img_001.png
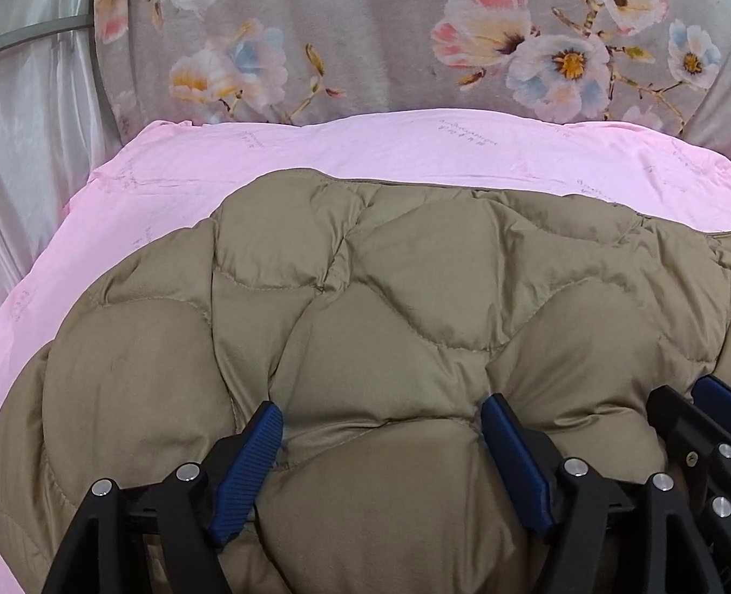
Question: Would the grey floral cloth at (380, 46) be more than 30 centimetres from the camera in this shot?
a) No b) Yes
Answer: b

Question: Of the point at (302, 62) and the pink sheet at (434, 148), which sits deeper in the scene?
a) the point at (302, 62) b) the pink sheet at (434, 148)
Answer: a

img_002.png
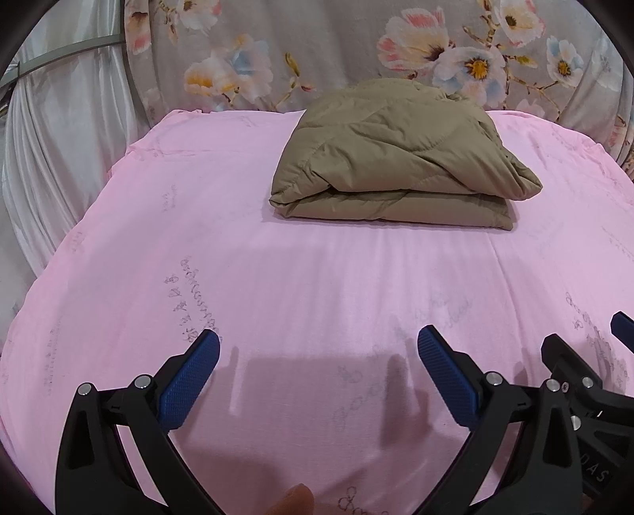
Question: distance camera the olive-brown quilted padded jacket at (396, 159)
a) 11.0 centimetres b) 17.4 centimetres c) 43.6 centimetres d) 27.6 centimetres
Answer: b

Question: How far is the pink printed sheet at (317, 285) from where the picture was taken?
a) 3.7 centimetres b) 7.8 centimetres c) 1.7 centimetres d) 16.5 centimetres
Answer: d

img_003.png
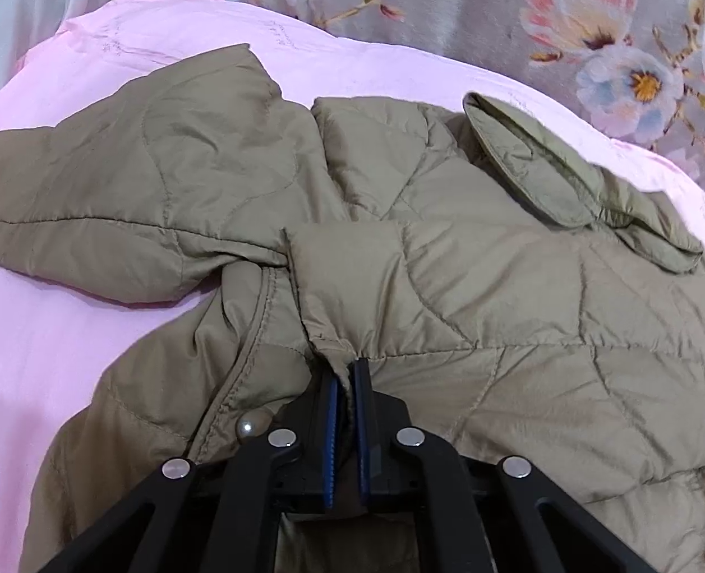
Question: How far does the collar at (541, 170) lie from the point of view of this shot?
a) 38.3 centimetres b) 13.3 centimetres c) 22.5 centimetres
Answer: c

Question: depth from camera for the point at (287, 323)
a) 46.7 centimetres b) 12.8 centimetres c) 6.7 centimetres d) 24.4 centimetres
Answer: b

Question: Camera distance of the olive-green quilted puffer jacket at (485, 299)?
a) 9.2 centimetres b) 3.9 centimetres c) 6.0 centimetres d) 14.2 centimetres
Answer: d

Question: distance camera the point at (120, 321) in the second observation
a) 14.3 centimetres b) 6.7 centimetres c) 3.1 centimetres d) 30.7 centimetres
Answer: a

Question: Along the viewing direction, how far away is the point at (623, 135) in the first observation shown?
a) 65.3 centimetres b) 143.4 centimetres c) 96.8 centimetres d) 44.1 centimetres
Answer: d

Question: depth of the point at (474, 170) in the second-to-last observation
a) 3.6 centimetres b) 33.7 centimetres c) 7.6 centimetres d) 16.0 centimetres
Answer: d

